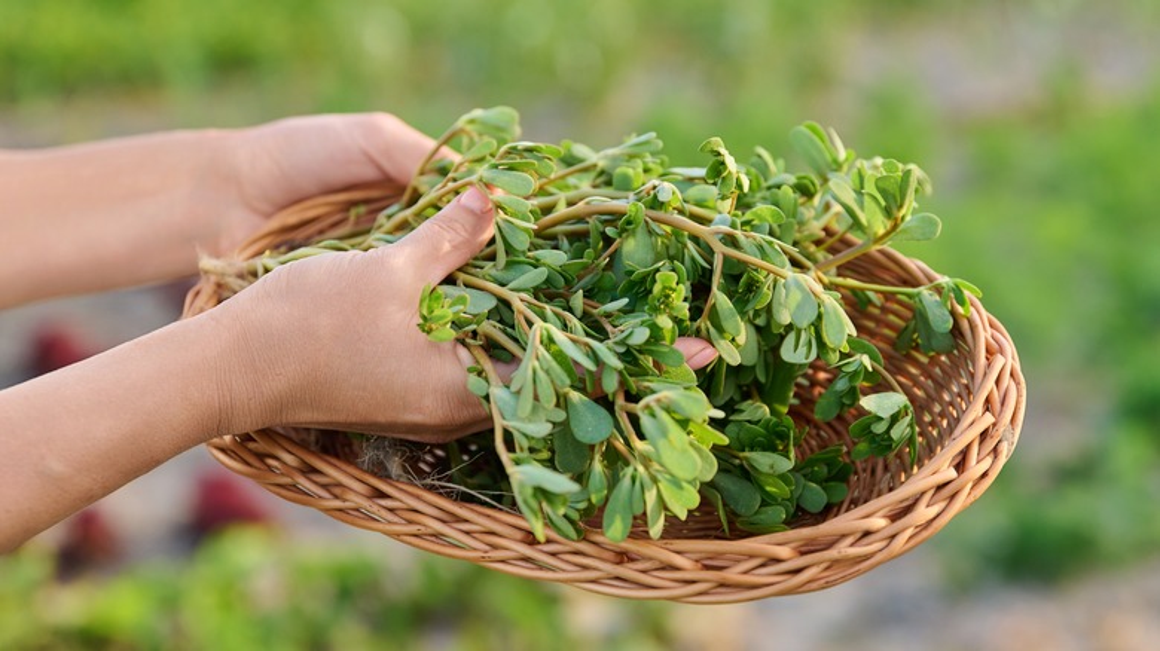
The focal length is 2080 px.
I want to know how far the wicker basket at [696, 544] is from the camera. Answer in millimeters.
752 millimeters.
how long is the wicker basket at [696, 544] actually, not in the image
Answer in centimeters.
Around 29.0 centimeters, longest side.
